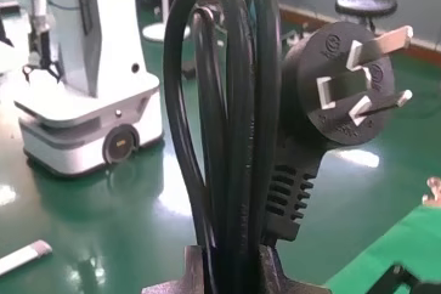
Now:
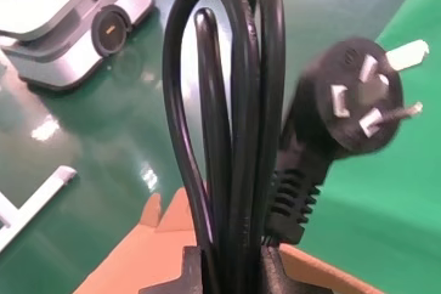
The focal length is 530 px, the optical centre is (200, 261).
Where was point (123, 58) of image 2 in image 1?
[121, 169]
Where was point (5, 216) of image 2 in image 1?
out of view
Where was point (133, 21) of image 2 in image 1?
[141, 143]
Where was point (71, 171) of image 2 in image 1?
[47, 248]
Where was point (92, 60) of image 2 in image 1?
[97, 161]
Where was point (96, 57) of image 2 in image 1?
[100, 160]
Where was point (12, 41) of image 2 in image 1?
[32, 120]
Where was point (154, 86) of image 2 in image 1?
[144, 203]
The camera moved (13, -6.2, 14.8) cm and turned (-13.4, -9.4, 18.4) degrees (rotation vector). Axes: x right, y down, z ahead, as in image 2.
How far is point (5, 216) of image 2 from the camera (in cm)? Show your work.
In image 1: out of view, so can't triangulate
Estimated depth ≈ 160.6 cm
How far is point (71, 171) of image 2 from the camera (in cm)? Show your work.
In image 1: (47, 248)
Lens distortion: small
Without the rotation = (47, 248) rotated by (13.4, 9.4, -18.4) degrees = (118, 161)
Shift in x = 118 - 71 = 47 px
Pixels from centre = 118 - 200 = -82 px
Depth = (focal length · move right - pixels from centre · move ahead) / shift = (530 · 13 - (-82) · 14.8) / 47 = (6890 - (-1213.6)) / 47 = 8103.6 / 47 = 172.4 cm
